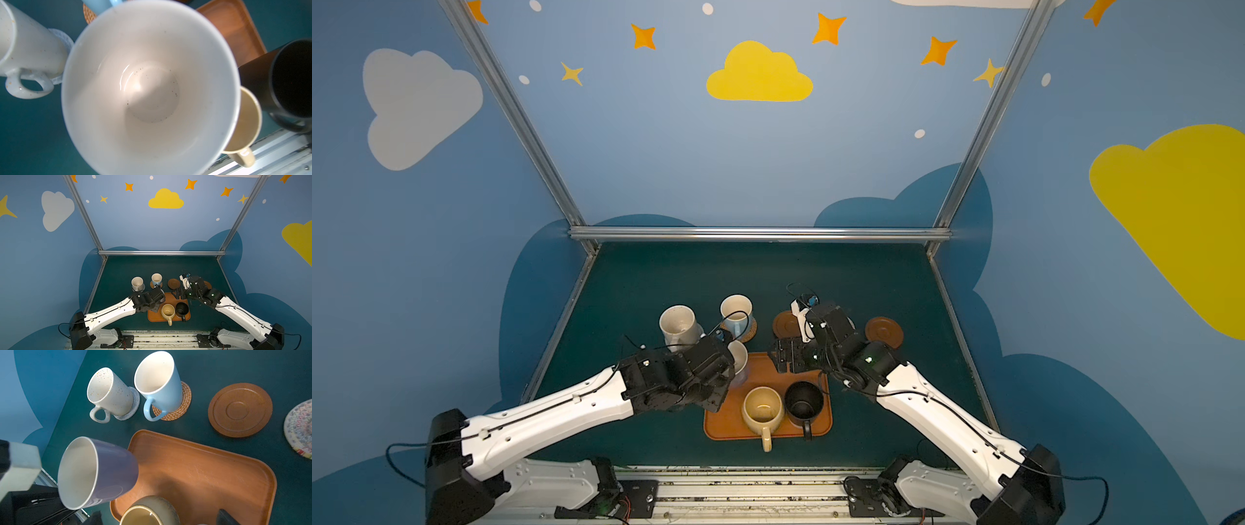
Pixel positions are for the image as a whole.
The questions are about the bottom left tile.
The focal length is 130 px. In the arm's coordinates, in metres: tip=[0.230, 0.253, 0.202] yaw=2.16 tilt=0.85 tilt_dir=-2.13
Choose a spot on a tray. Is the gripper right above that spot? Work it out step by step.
Tray: at (209, 478)
Going straight down, the gripper lands at: (194, 497)
Offset right in the image ≈ 0.032 m
Offset up in the image ≈ 0.034 m
Image right, in the arm's axes = (cos(yaw), sin(yaw)) = (cos(2.16), sin(2.16)) = (-0.556, 0.831)
Image up, in the arm's axes = (-sin(yaw), cos(yaw)) = (-0.831, -0.556)
Move = offset right × image right + offset up × image up = 0.032 × (-0.556, 0.831) + 0.034 × (-0.831, -0.556) = (-0.046, 0.008) m
Target = tip + move = (0.230, 0.253) + (-0.046, 0.008) = (0.184, 0.261) m
Distance to move = √((-0.046)² + 0.008²) = 0.047 m
Lined up (within 0.02 m)? 0.047 ≥ 0.02, so no
